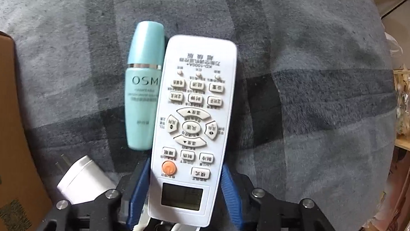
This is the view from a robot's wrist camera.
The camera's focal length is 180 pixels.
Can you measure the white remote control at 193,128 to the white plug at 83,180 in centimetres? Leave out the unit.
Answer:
10.0
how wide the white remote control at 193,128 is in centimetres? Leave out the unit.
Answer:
4.5
